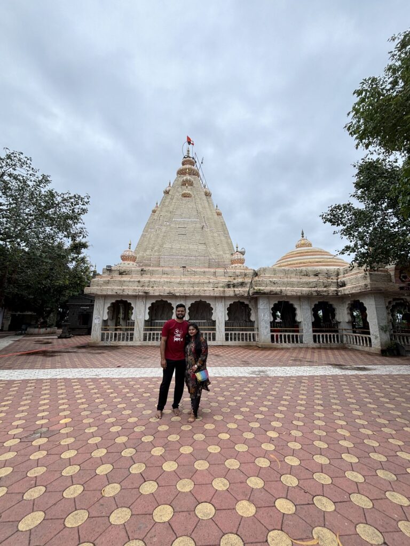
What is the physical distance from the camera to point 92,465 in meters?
2.44

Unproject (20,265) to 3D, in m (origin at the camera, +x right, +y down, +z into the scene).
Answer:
(-9.05, -0.38, 11.41)

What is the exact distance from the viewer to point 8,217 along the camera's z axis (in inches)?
394

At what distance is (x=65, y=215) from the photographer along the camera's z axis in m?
11.6

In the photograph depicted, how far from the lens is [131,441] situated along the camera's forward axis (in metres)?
2.94

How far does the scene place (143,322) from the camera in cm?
1270

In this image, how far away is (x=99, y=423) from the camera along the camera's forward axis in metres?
3.45

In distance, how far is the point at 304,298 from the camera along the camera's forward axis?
41.2 ft

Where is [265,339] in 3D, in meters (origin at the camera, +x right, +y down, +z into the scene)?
(3.12, 3.45, 11.98)

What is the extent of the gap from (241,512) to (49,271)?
537 inches

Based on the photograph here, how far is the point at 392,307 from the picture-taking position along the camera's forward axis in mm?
12602

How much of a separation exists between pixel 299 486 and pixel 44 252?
12281 mm

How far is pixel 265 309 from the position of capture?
12.3 m

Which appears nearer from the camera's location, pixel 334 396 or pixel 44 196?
pixel 334 396

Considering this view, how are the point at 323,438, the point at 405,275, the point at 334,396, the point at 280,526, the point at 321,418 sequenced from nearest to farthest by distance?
1. the point at 280,526
2. the point at 323,438
3. the point at 321,418
4. the point at 334,396
5. the point at 405,275

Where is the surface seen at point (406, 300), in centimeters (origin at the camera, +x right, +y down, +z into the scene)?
(964, 134, 1113)

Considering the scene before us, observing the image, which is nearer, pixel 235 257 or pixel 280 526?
pixel 280 526

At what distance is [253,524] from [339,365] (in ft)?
24.2

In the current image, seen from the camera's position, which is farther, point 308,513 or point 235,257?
point 235,257

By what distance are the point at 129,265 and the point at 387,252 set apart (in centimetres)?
1307

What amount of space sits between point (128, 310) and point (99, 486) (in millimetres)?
16521

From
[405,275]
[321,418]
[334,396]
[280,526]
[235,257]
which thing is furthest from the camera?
[235,257]

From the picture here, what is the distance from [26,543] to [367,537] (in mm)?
2377
